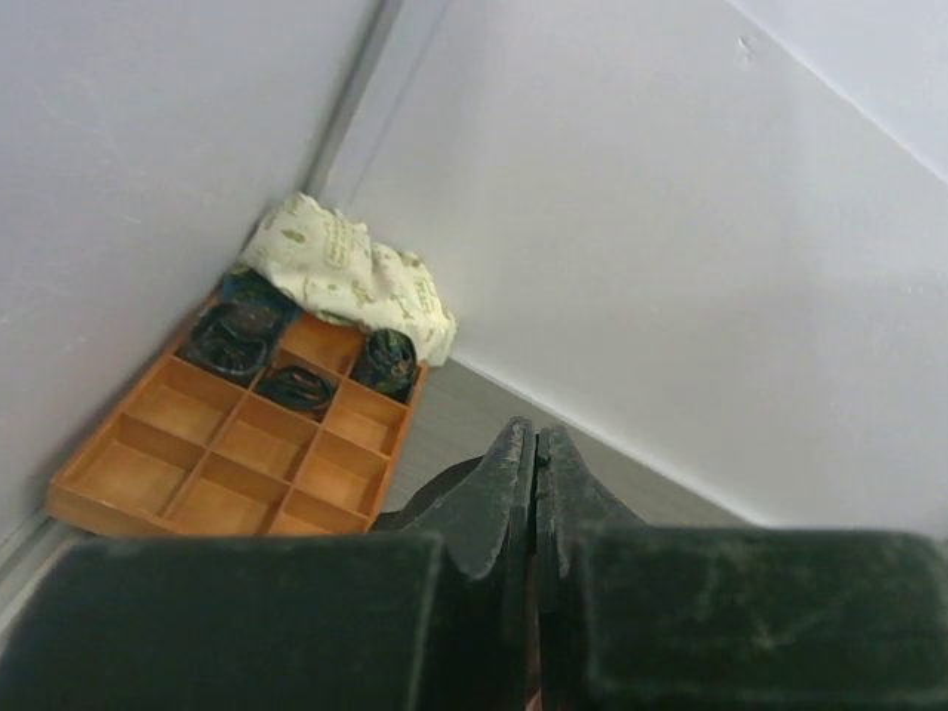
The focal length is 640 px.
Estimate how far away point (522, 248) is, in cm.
87.1
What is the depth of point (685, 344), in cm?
93.6
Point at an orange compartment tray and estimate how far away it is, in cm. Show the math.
Pixel: (200, 462)
Edge pixels: (102, 425), (409, 425)
Size in the image = 409 − 102 = 307 px
True size ≈ 30.2 cm
Depth = focal length × true size ÷ size in the image = 640 × 30.2 ÷ 307 = 63.0 cm
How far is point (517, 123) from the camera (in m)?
0.777
